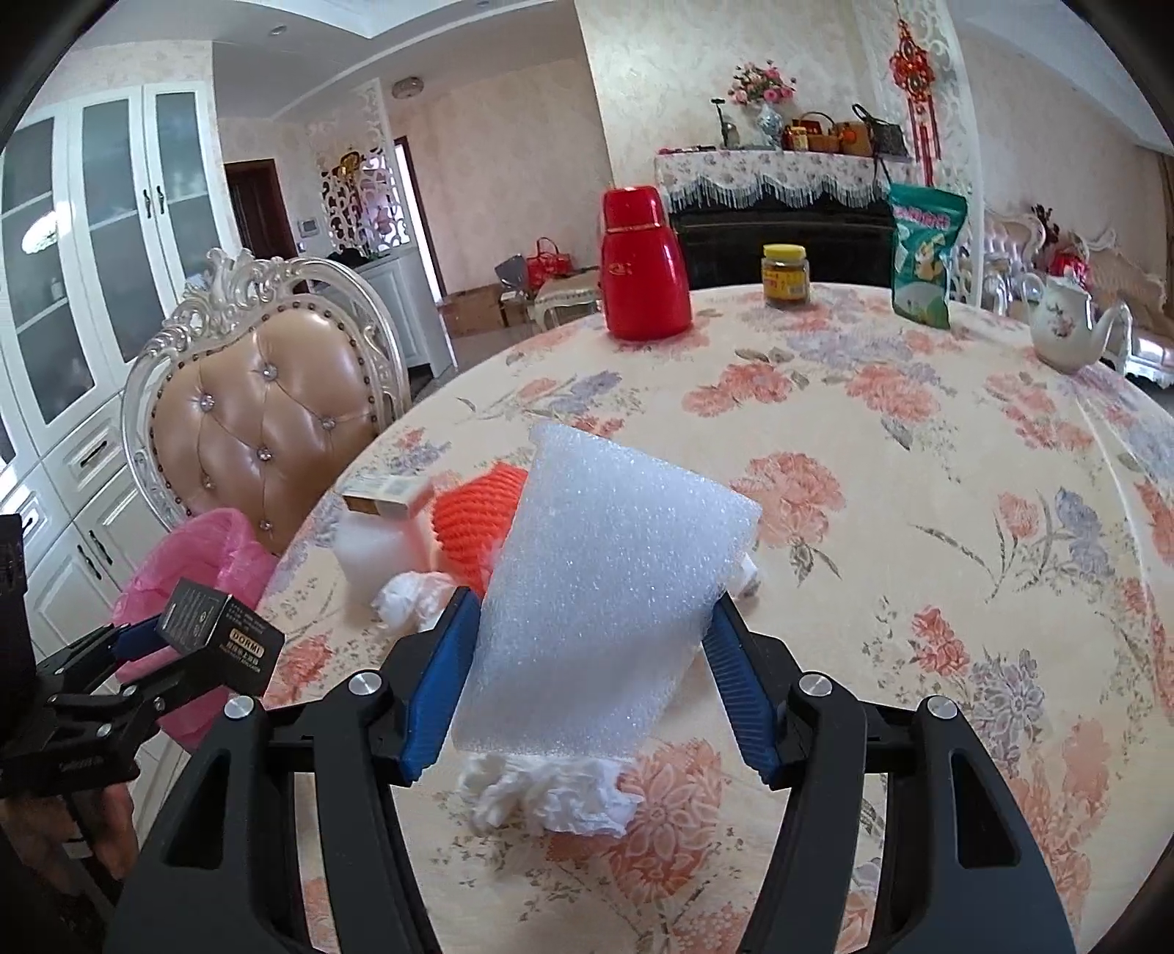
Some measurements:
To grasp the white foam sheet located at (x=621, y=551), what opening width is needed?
54 millimetres.

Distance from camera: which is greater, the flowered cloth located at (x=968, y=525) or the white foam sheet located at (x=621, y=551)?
The flowered cloth.

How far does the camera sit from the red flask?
593 millimetres.

